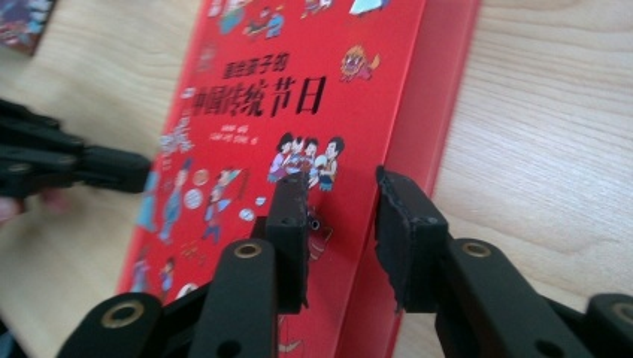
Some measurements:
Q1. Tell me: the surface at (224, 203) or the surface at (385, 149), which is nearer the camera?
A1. surface at (385, 149)

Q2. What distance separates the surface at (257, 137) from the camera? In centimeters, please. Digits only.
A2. 16

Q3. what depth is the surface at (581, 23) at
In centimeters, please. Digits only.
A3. 15

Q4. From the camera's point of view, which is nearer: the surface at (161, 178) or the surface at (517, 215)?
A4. surface at (517, 215)

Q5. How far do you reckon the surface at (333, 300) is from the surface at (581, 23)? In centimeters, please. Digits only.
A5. 17

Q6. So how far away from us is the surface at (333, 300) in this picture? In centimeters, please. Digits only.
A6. 10

